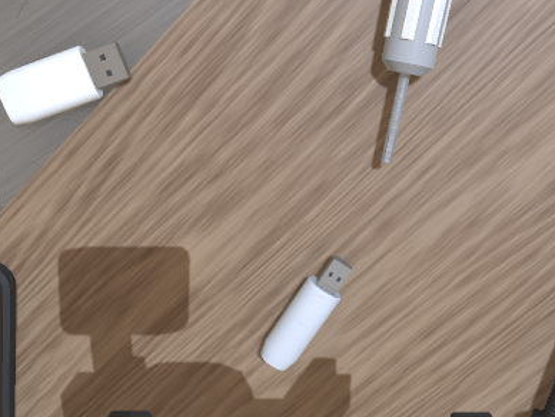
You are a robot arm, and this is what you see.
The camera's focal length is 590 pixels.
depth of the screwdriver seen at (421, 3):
18.8 cm
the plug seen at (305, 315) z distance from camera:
21.8 cm
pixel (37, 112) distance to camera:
21.4 cm
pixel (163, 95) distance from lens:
21.8 cm
